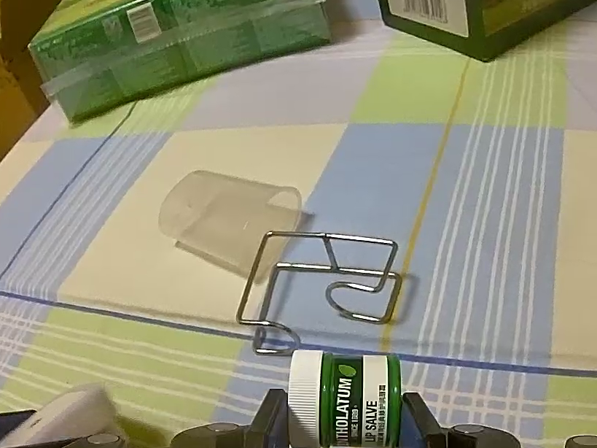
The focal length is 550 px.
### Estimate the small green lip salve jar @ (342, 400)'s real width, not how big it looks in the image. [cm]
2.8 centimetres.

### Tell me the distance from the camera to the small green lip salve jar @ (342, 400). [cm]
13.7 centimetres.

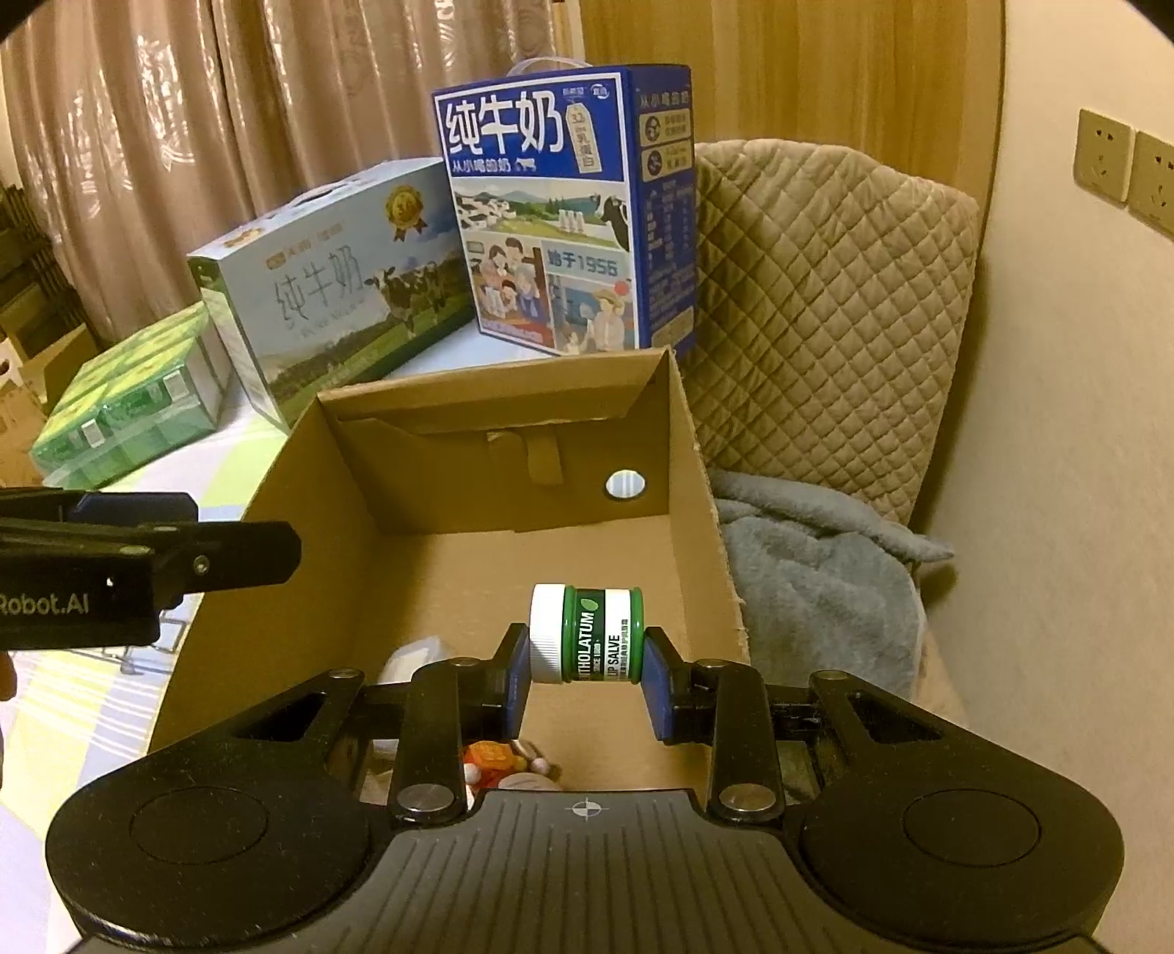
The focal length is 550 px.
### Tell me the distance from the camera to the grey blanket @ (817, 564). [cm]
61.3 centimetres.

